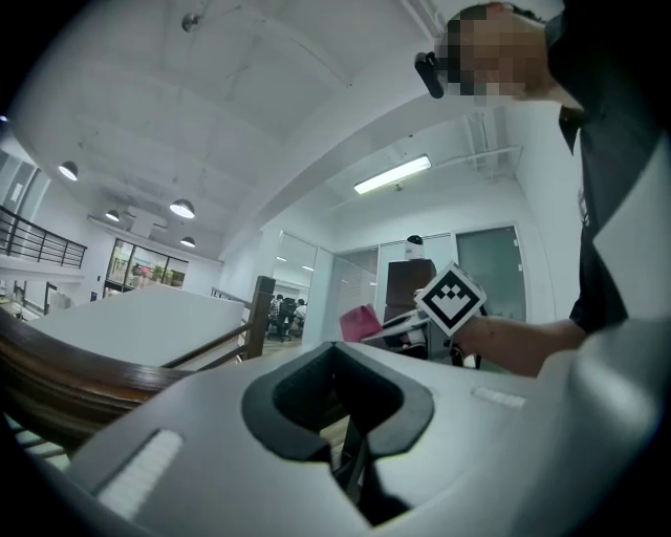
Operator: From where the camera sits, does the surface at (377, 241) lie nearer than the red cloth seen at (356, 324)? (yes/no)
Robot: no
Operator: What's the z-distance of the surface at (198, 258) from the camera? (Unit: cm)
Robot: 497.4
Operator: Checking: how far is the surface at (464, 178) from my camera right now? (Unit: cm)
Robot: 178.3
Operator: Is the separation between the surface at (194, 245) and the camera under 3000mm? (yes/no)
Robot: no
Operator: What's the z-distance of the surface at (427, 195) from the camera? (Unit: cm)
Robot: 219.9
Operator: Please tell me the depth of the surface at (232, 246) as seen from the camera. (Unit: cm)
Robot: 338.2
